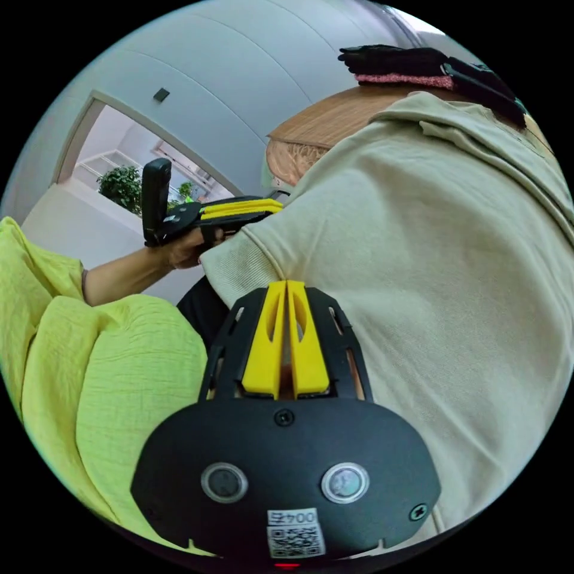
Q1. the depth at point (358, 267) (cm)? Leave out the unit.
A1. 14.4

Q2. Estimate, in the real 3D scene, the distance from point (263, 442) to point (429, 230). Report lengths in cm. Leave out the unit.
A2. 19.2

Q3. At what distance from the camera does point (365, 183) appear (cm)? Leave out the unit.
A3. 16.8

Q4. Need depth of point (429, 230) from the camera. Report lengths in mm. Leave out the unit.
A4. 118

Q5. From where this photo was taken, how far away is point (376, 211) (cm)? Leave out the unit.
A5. 15.2

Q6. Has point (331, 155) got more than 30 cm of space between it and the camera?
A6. Nope

